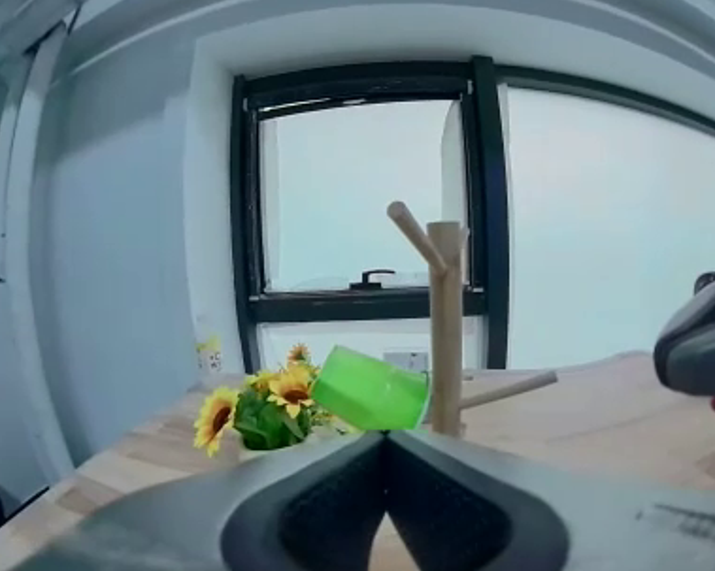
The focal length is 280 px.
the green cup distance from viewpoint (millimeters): 188
